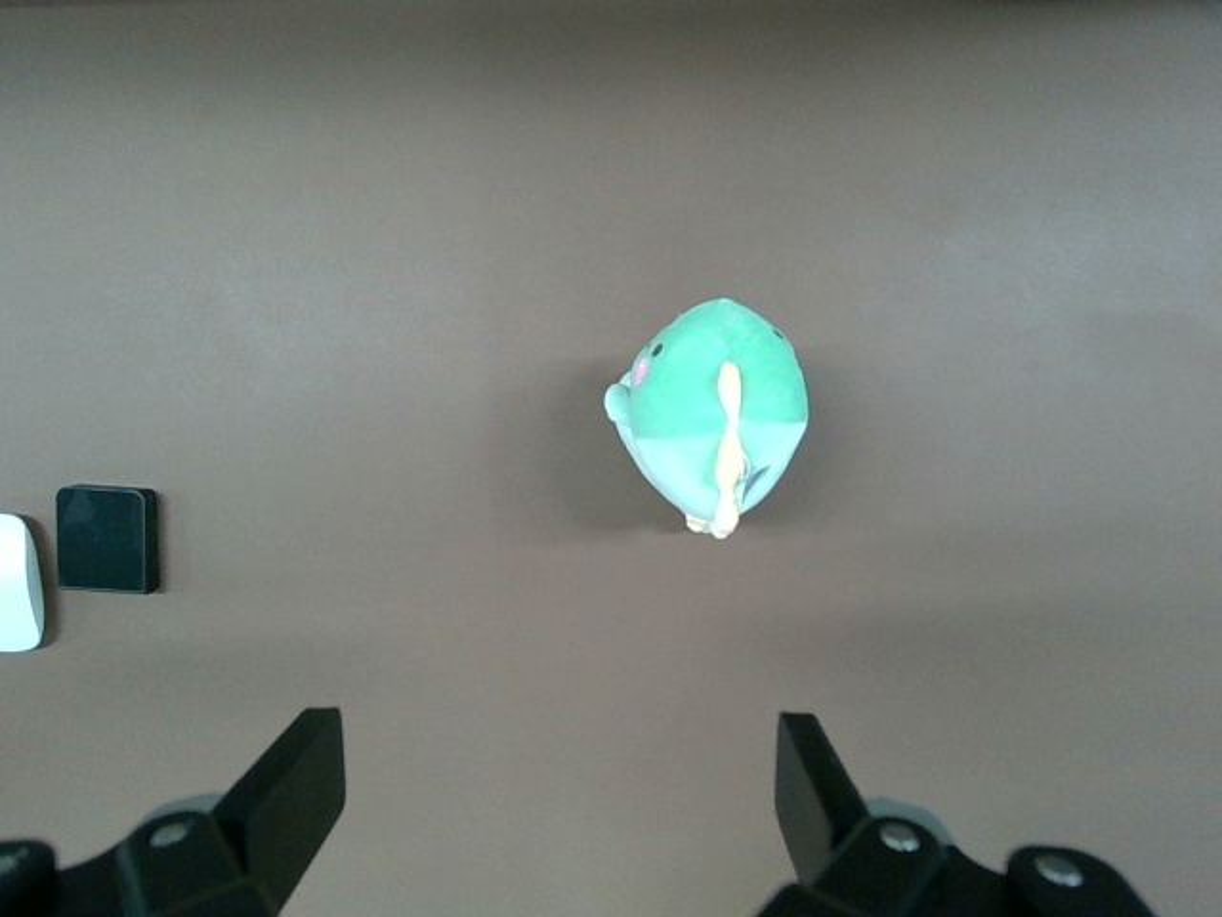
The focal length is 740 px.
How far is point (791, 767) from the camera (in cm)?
13.8
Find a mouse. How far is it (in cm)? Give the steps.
Location: (18, 583)
Edge pixels: (22, 518), (22, 650)
Size in pixels = 650 - 518 = 132 px
Actual size ~ 10.8 cm
Depth = focal length * actual size / size in pixels = 740 * 10.8 / 132 = 60.5 cm
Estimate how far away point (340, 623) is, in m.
0.60
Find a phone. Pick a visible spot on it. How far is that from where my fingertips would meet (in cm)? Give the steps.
Where the fingertips would meet: pixel (567, 730), depth ~ 16.4 cm
Phone: pixel (105, 539), depth ~ 58.2 cm
Ahead = object depth - fingertip depth = 58.2 - 16.4 = 41.8 cm
Right of the fingertips ~ -39.4 cm
Down from the fingertips ~ 0.2 cm
Distance = sqrt(ahead**2 + right**2 + down**2) = sqrt(41.8**2 + (-39.4)**2 + 0.2**2) = 57.4 cm
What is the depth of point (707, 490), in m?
0.42
